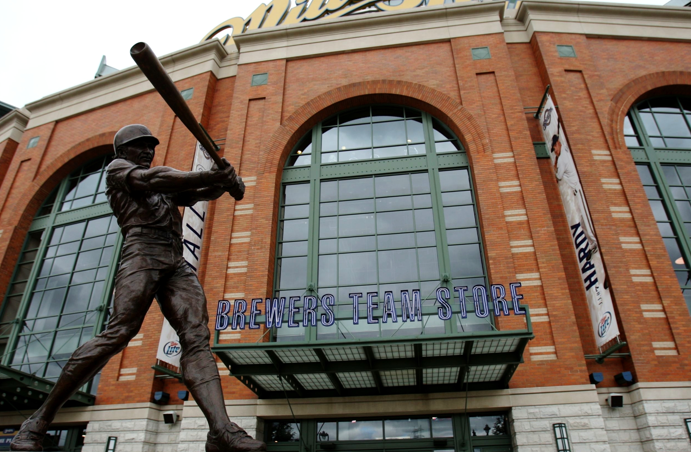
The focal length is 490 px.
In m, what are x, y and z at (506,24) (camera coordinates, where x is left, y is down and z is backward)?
(-5.67, -7.09, -17.26)

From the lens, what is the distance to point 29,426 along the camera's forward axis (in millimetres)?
4249

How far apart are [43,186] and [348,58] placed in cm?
1252

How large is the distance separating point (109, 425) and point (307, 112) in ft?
35.1

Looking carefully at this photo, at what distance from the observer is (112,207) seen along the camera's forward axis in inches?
210

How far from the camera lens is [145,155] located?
5.34 meters

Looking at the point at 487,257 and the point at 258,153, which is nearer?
the point at 487,257

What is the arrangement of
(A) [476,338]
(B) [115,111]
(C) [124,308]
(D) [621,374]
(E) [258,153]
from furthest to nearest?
1. (B) [115,111]
2. (E) [258,153]
3. (D) [621,374]
4. (A) [476,338]
5. (C) [124,308]

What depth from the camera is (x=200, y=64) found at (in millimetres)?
18517

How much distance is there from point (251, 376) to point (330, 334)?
2.51 metres

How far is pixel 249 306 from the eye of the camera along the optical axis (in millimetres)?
12992

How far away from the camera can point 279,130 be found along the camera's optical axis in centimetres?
1599

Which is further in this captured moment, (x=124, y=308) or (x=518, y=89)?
(x=518, y=89)

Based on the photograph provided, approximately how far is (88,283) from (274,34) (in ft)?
34.8

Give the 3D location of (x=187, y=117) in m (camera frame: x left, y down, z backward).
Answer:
(1.28, -0.88, -4.04)

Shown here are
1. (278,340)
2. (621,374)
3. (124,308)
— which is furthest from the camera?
(278,340)

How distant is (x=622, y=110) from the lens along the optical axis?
593 inches

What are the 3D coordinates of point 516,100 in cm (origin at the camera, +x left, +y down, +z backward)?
(-526, -385, -1504)

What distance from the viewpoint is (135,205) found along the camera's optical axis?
5116 mm

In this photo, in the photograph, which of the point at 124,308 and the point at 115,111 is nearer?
the point at 124,308

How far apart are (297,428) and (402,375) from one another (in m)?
3.15

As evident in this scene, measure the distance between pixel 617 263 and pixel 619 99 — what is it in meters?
5.91

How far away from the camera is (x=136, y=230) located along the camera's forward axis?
198 inches
